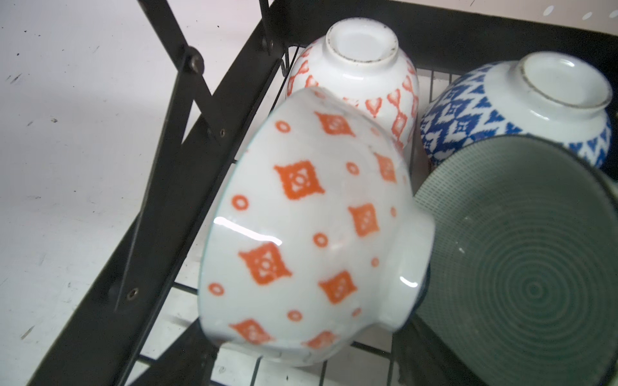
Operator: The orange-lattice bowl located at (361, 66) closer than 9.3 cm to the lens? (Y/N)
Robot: N
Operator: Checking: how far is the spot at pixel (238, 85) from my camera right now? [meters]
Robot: It's about 0.159 m away.
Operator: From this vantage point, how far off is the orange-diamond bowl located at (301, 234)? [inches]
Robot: Somewhere near 2.4 in.
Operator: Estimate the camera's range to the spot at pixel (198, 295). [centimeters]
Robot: The depth is 6.2 cm.
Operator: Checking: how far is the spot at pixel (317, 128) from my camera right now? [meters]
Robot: The depth is 0.069 m.
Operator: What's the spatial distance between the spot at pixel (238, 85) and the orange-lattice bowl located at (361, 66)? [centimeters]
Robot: ~8.7 cm
